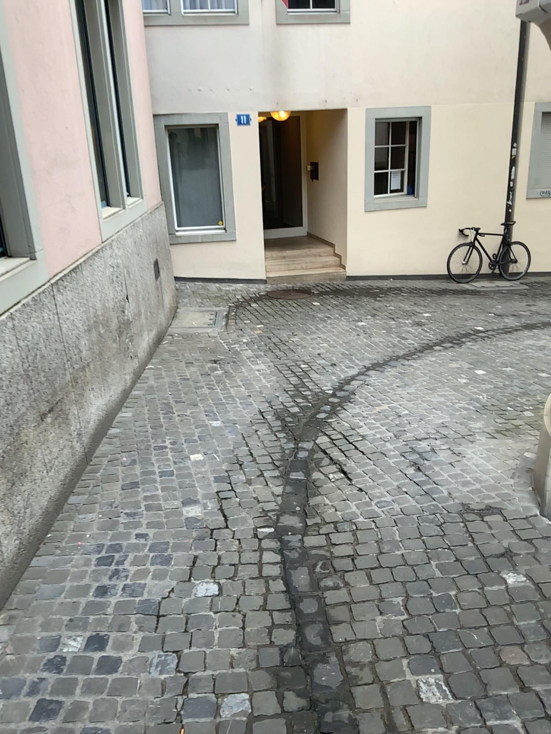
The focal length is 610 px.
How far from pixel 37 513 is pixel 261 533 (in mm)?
1047

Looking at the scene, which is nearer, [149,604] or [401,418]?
[149,604]

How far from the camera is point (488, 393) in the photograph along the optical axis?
4879mm

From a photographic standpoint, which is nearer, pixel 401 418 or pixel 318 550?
pixel 318 550

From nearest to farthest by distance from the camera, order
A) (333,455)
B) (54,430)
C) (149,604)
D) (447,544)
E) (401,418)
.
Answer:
(149,604) → (447,544) → (54,430) → (333,455) → (401,418)

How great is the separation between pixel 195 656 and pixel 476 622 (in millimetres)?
1045

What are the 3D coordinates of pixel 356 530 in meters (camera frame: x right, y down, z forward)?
(0.40, 0.84, 2.98)

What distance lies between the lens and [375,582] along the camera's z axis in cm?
256

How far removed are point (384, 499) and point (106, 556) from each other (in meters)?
1.44

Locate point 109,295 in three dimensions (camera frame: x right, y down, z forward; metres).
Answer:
(-1.23, -0.47, 4.55)

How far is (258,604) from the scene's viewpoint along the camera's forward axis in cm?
247

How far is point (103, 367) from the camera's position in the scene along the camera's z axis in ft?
13.9

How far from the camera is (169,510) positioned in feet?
10.6

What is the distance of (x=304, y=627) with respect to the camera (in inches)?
91.6

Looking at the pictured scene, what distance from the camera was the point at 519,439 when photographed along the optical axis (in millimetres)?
4008

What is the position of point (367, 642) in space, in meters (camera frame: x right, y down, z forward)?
(0.34, 1.03, 2.22)

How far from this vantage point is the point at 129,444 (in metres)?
4.05

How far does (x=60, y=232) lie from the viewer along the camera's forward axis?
3.60 m

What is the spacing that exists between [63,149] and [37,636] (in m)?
2.77

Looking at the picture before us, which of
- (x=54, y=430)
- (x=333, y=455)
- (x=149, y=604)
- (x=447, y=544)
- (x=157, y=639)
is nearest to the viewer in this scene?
(x=157, y=639)

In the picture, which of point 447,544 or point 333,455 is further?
point 333,455

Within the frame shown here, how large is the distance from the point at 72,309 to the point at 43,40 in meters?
1.55

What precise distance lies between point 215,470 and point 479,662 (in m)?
1.97
